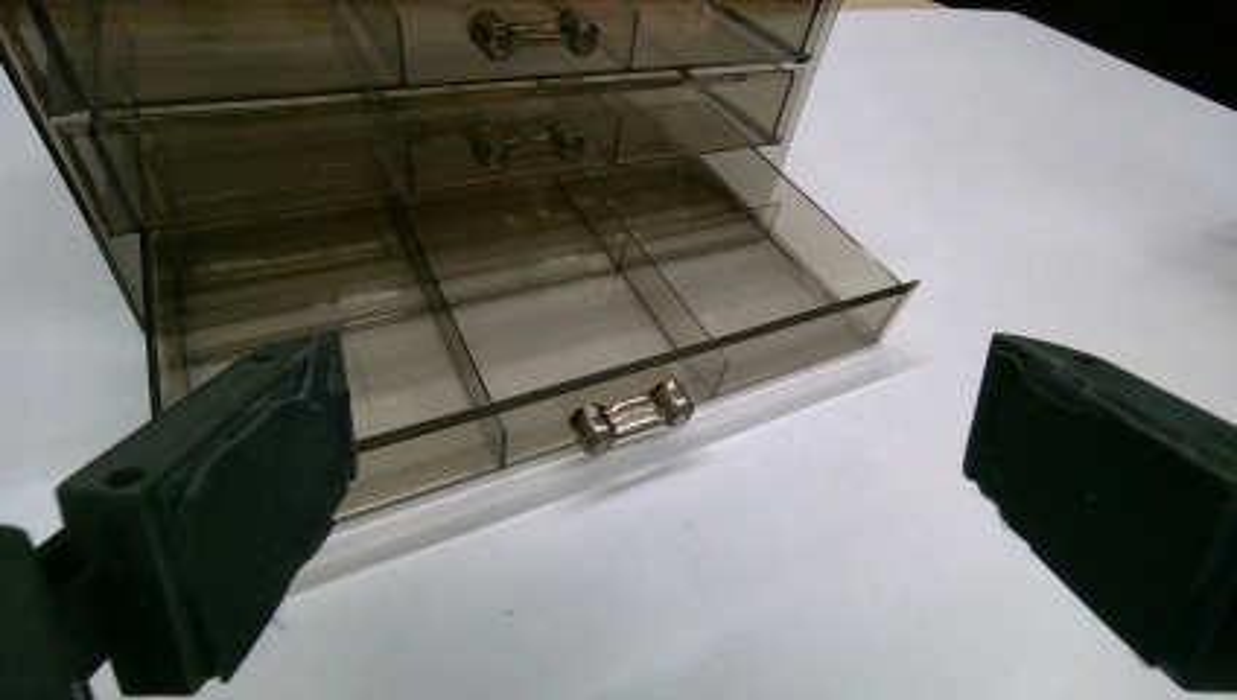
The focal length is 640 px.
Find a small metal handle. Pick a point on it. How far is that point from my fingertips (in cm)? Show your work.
Where the fingertips would meet: at (672, 392), depth ≈ 11.4 cm
Small metal handle: at (631, 418), depth ≈ 17.6 cm
Forward = object depth - fingertip depth = 17.6 - 11.4 = 6.2 cm
Right of the fingertips ≈ -0.6 cm
Down from the fingertips ≈ 1.1 cm
Total distance = √(forward² + right² + down²) = √(6.2² + (-0.6)² + 1.1²) = 6.3 cm
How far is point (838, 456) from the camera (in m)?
0.199
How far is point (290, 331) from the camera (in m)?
0.198
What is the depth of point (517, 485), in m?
0.175
